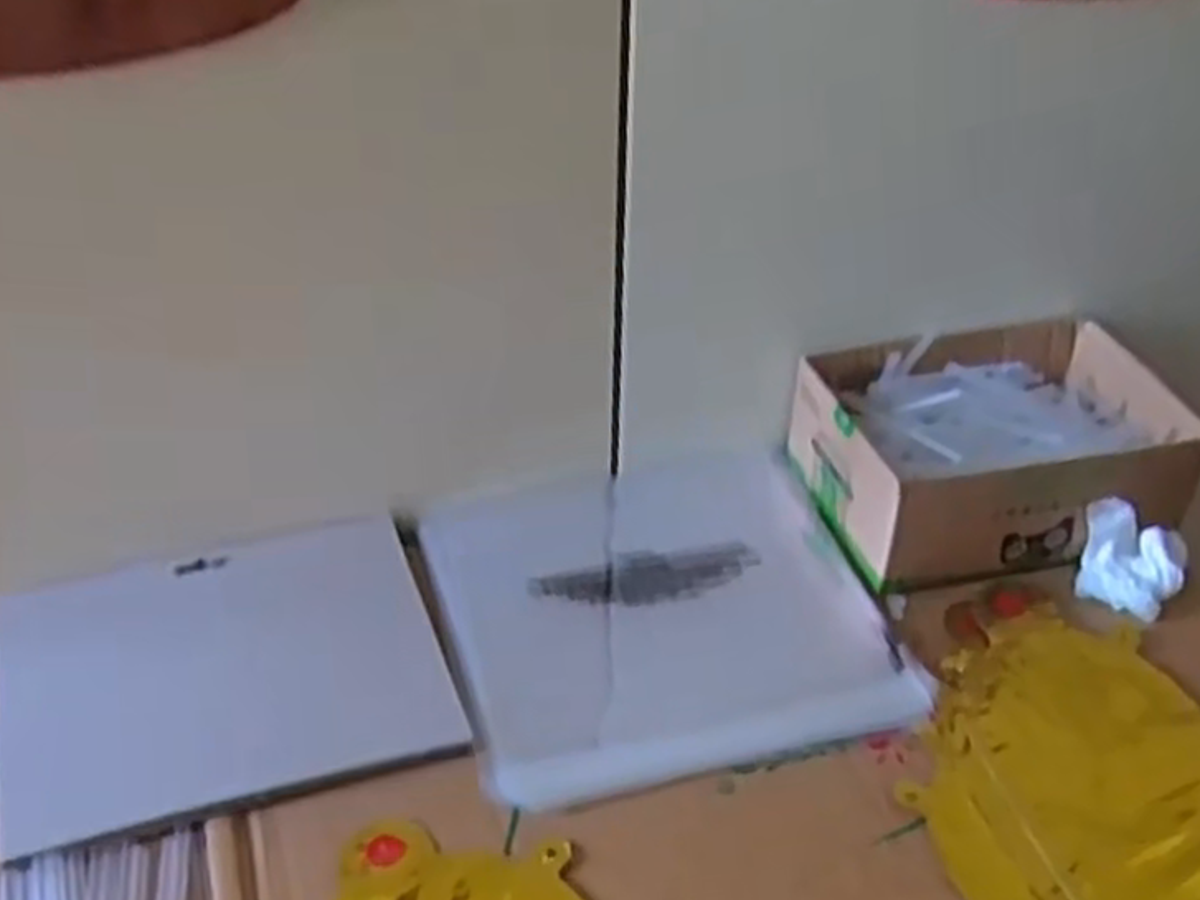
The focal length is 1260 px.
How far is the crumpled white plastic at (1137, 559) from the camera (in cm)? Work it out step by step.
Edges: (1085, 542), (1185, 582)
Physical span ~ 5.5 cm
Span in pixels = sqrt((1185 - 1085)**2 + (582 - 542)**2) = 108 px
Distance = focal length * physical span / span in pixels = 1260 * 5.5 / 108 = 64.2 cm
